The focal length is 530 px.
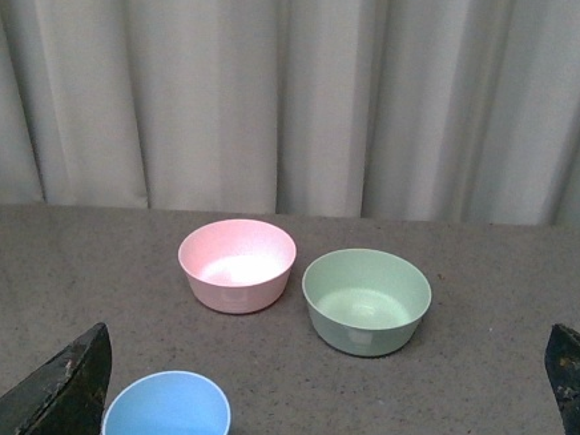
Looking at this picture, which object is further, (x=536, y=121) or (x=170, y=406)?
(x=536, y=121)

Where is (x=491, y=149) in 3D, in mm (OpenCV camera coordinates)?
(264, -89, 702)

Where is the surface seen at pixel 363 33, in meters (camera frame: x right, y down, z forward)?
(0.081, -0.202, 0.585)

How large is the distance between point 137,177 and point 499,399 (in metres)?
0.499

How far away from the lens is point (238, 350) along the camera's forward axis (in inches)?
19.19

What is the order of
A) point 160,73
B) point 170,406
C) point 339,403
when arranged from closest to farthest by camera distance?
point 170,406
point 339,403
point 160,73

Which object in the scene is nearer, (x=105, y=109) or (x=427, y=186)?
(x=105, y=109)

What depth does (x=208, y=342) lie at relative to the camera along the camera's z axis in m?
0.496

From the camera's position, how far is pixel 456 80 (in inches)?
24.52

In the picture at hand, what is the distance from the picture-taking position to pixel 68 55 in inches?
23.32

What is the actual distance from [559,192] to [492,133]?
0.118 m

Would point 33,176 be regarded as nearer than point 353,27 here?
No

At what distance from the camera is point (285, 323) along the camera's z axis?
52.1 centimetres

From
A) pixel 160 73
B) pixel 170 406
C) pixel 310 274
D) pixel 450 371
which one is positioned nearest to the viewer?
pixel 170 406

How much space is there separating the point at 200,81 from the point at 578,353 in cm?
57.8

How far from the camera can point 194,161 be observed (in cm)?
67.9

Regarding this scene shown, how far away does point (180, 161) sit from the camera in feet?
2.244

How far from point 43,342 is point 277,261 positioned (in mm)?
247

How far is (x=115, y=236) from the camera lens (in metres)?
0.653

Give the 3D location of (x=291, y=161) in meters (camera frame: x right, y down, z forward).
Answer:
(0.002, -0.073, 0.694)

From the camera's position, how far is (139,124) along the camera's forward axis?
666mm

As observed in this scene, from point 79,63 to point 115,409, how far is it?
0.424 m

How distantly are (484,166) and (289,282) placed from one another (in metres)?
0.327
